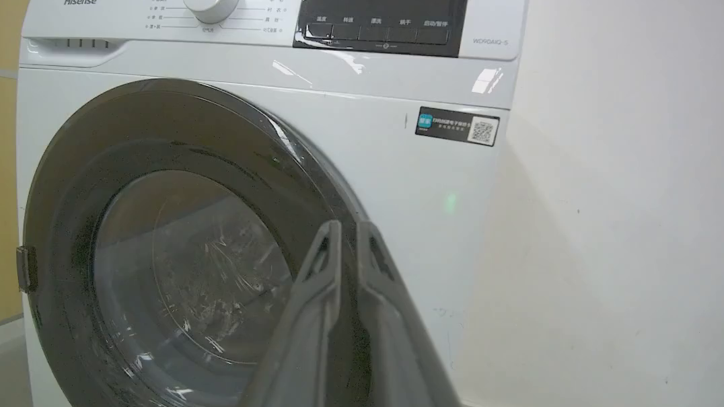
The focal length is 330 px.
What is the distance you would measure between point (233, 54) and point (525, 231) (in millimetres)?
658

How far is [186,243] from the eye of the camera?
0.409 meters

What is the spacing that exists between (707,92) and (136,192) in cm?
97.0

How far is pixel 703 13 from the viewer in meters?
0.604

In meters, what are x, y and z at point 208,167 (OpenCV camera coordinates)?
(-0.149, -0.035, 0.314)

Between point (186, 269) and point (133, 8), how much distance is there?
31.7 centimetres

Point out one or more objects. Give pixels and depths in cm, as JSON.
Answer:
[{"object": "washing machine door", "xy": [68, 241], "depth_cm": 38.4}]

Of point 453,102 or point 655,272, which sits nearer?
point 453,102

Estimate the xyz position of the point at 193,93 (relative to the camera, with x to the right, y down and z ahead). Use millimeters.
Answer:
(-157, -102, 300)

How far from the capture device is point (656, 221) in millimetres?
674

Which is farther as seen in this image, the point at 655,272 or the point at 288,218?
the point at 655,272

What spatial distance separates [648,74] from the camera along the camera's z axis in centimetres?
63.9

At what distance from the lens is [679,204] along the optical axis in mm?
661

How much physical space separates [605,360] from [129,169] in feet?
3.220

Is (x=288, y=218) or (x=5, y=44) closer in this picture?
(x=288, y=218)

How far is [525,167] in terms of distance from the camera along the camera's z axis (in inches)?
27.87

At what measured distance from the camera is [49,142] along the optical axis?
1.283 ft

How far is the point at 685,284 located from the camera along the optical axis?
0.682 m
